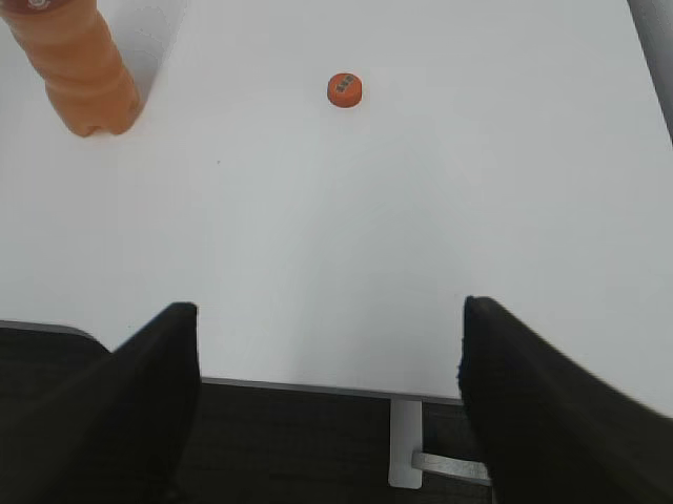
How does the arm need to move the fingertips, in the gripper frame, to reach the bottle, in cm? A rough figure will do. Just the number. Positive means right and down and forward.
-16, -5, 25
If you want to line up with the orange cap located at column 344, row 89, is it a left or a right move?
right
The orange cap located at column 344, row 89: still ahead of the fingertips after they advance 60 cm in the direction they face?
No.
